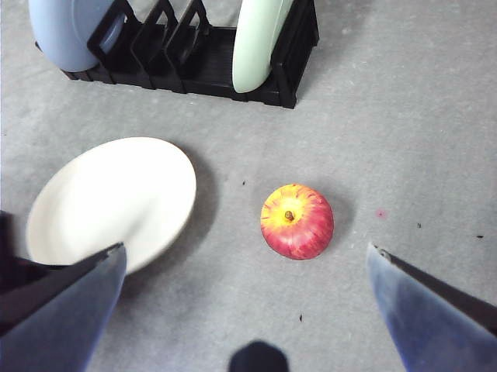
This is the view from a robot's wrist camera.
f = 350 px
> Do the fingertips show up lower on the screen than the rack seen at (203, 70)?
Yep
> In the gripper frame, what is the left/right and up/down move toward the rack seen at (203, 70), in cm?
7.4 to the left, 4.4 up
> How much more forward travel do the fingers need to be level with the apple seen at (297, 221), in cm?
17.5
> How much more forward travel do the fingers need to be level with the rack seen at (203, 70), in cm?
42.3
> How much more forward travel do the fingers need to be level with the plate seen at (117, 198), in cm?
31.0
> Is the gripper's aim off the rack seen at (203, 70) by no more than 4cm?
Nope
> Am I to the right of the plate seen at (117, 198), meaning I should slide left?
Yep
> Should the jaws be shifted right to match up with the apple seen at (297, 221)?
Yep
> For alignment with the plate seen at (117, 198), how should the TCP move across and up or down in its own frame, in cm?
18.0 to the left, 11.1 down
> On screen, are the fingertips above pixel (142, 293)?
Yep
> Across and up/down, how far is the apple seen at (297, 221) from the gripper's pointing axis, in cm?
4.0 to the right, 7.7 down
